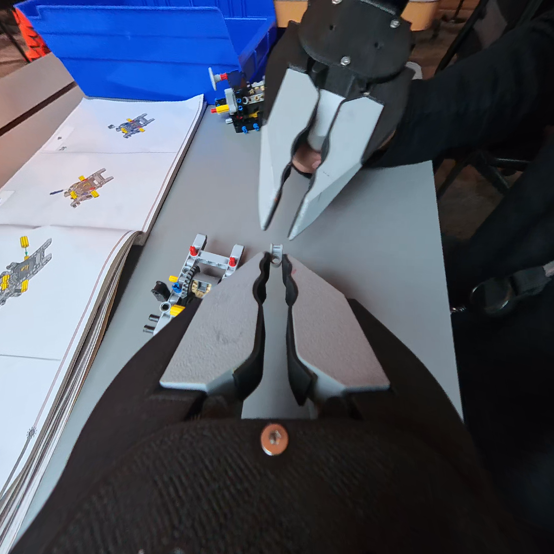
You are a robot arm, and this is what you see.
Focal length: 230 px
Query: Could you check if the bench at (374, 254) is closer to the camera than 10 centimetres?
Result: no
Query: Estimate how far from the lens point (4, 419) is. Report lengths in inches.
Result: That's 5.7 inches.
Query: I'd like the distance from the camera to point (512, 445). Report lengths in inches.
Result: Roughly 5.7 inches.
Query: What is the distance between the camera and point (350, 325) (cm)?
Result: Looks like 8.3 centimetres.
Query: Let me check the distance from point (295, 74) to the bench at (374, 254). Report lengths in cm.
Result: Estimated: 14.4 centimetres.
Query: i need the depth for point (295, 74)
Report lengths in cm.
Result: The depth is 14.7 centimetres.
